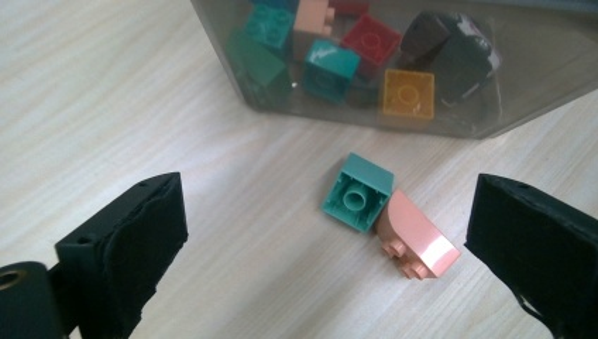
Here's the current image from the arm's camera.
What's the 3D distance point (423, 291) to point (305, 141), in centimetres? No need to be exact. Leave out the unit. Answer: 12
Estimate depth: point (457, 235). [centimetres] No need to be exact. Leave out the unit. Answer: 20
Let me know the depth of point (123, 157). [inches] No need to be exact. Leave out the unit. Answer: 8
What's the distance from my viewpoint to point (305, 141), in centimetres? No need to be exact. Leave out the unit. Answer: 22
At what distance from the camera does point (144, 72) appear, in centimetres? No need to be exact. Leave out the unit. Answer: 23
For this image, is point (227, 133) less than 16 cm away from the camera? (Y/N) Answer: N.
